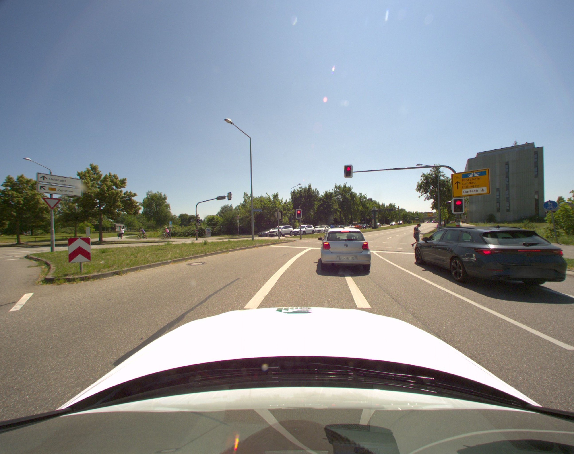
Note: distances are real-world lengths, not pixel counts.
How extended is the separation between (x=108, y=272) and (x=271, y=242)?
11632 millimetres

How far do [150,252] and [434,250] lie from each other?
44.4ft

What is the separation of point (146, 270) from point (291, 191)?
4435 cm

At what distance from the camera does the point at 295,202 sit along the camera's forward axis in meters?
48.0

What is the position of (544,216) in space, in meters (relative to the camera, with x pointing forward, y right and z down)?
(15.23, 18.00, -0.62)

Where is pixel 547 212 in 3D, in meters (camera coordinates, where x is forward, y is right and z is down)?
(15.03, 17.98, -0.91)

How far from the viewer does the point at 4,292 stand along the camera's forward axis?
5436 mm

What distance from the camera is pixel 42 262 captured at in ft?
33.8

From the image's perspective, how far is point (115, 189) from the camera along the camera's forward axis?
30000mm

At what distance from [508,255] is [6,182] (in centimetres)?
4692

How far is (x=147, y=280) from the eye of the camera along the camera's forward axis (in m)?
6.30

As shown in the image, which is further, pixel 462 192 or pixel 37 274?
pixel 462 192

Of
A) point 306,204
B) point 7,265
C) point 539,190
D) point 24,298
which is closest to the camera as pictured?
point 24,298

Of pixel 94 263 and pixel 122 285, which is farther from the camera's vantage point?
pixel 94 263

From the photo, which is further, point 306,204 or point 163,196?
point 163,196

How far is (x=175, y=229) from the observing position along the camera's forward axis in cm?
4330

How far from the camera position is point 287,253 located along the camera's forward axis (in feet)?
38.8

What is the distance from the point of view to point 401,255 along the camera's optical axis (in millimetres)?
10633

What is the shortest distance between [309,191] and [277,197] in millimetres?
10413

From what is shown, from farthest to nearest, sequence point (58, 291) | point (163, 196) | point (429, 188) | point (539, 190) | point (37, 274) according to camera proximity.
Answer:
point (539, 190)
point (163, 196)
point (429, 188)
point (37, 274)
point (58, 291)

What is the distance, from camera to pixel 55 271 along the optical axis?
7.34 meters

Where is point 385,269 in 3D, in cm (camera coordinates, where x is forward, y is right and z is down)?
(726, 319, 147)

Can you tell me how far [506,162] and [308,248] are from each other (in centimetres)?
9344
